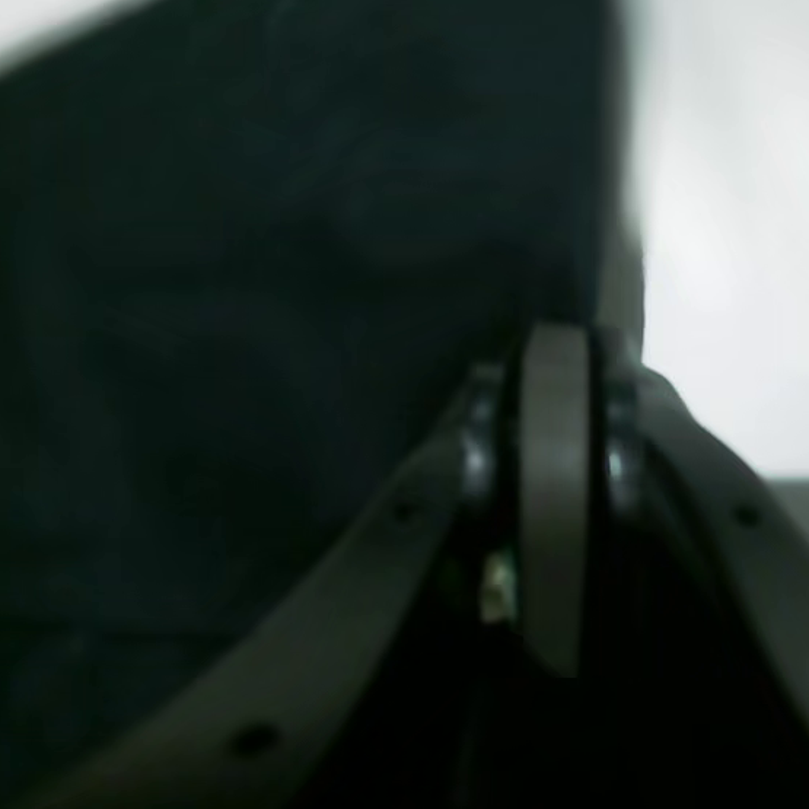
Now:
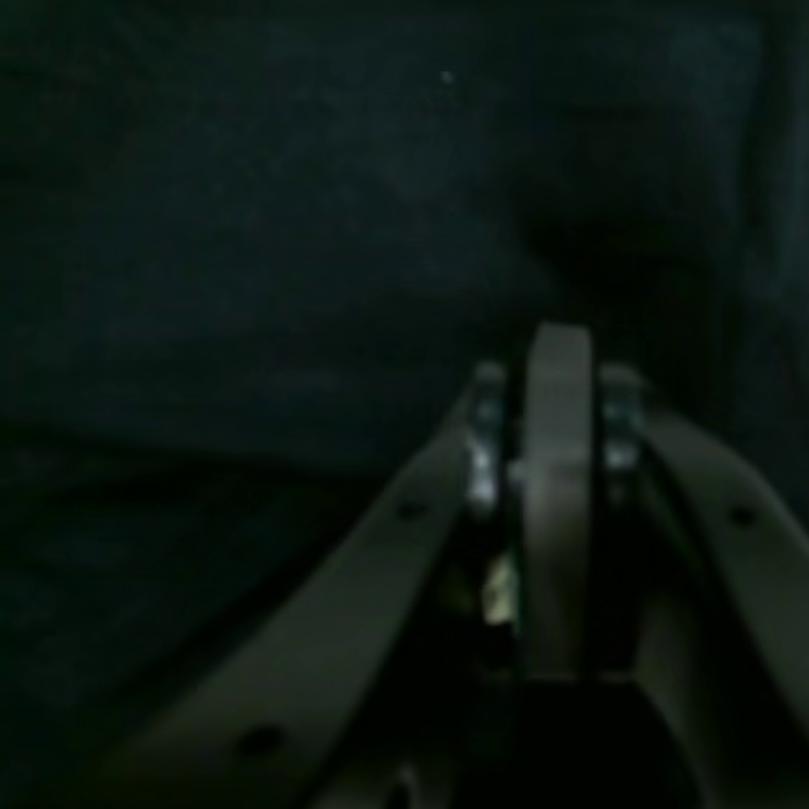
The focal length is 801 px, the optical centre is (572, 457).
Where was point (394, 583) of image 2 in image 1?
on the gripper
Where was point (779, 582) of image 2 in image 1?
on the gripper
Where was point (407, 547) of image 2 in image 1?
on the gripper
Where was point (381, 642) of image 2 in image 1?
on the gripper
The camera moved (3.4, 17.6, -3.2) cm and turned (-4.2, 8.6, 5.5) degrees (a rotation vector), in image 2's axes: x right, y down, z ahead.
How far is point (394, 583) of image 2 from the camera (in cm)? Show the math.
Same point in image 1: it moves with the camera, so can't triangulate
Depth ≈ 7.5 cm
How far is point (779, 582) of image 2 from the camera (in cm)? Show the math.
Same point in image 1: it moves with the camera, so can't triangulate
Depth ≈ 7.6 cm
